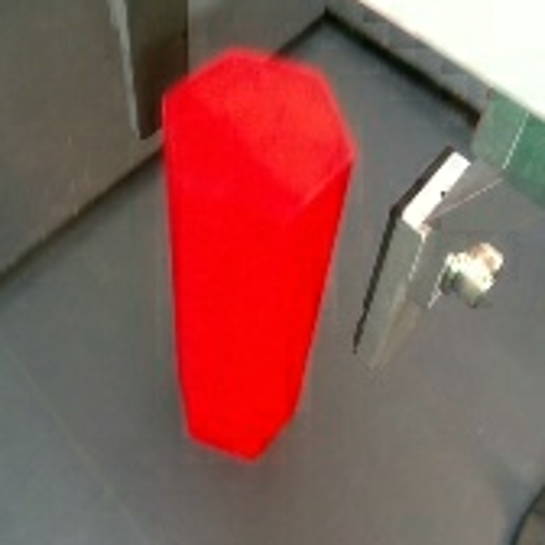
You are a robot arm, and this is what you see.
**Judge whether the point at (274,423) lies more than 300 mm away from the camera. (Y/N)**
N.

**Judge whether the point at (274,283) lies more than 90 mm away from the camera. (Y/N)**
Y.

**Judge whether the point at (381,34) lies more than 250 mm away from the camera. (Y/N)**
Y.

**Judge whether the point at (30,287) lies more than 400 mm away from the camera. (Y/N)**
N.

